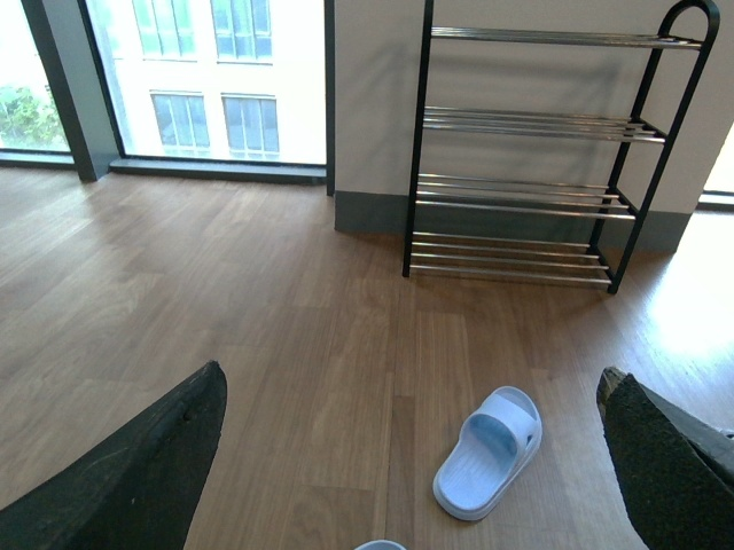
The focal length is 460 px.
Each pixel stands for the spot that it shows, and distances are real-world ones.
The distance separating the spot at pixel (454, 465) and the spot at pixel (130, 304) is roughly 76 centimetres.
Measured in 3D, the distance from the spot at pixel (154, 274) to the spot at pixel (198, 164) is 75 centimetres.
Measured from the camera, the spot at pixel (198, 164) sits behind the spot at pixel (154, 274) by 61 centimetres.
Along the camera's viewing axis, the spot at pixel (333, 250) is 120 centimetres out.
